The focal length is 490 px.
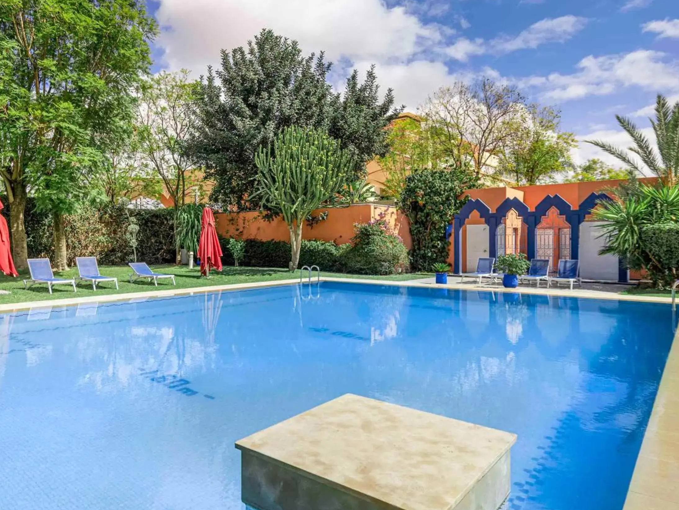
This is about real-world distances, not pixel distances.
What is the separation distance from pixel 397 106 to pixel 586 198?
8994 millimetres

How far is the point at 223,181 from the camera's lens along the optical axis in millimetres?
21628

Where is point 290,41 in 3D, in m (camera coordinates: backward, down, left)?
(-21.49, -8.97, 2.15)

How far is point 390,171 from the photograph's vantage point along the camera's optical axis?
103ft

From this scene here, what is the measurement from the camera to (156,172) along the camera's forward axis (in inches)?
1007

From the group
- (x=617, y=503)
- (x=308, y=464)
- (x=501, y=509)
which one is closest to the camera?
(x=308, y=464)

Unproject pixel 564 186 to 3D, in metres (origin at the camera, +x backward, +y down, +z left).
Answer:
(-21.79, -2.78, -9.26)

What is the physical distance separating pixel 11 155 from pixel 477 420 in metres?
15.0

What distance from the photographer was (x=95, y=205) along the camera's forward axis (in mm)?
18753

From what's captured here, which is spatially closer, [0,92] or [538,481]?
[538,481]

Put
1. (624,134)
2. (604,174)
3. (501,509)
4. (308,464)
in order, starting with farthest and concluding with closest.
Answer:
(604,174)
(624,134)
(501,509)
(308,464)

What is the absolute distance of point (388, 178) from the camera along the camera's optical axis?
32.5m

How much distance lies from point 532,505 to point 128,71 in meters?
17.2

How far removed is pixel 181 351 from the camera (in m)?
7.81

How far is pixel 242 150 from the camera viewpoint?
20.6 m

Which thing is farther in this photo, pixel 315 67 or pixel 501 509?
pixel 315 67

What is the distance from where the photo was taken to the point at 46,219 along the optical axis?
1814 cm

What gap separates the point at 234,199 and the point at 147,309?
36.1 feet

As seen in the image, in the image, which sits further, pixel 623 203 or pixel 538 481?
pixel 623 203

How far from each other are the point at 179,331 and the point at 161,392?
13.1ft

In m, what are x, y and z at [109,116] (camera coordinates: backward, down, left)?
(-16.01, -4.57, 7.62)

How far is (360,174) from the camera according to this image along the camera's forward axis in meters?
22.9

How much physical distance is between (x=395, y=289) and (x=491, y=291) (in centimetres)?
291
